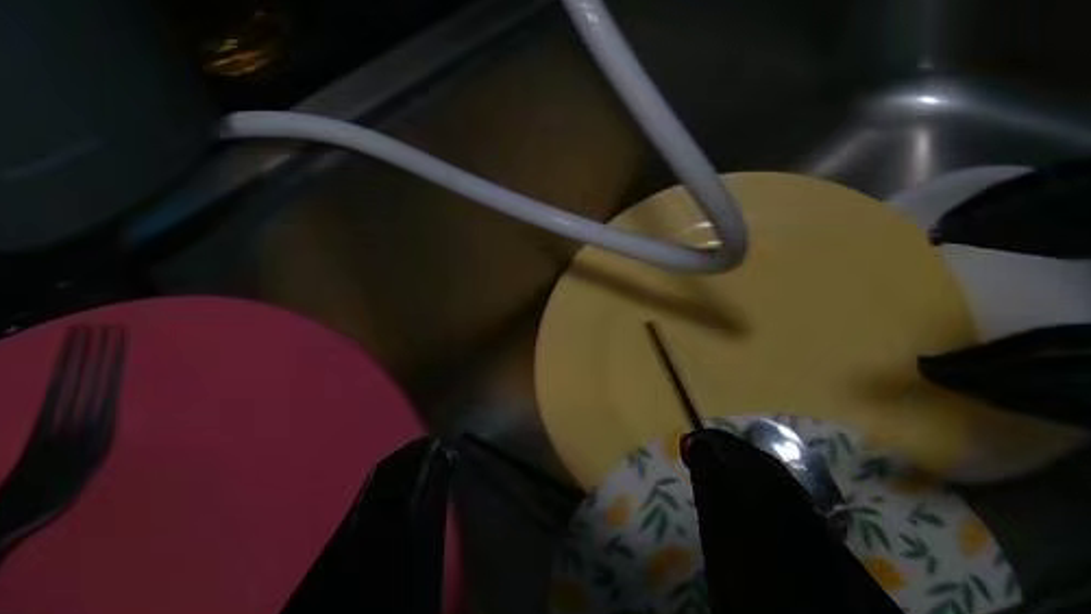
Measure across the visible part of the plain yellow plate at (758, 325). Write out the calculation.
Actual size ≈ 20.2 cm
Edge pixels: (538, 334), (967, 318)
Size in the image = √((967 − 538)² + (334 − 318)²) = 429 px
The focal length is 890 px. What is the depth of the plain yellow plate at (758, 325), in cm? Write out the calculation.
Depth = focal length × actual size / size in the image = 890 × 20.2 / 429 = 41.9 cm
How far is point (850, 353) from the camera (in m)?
0.42
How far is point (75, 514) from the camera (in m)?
0.20
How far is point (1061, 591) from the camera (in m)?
0.35
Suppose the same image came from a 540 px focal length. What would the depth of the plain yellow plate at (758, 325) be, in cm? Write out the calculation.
Depth = focal length × actual size / size in the image = 540 × 20.2 / 429 = 25.4 cm
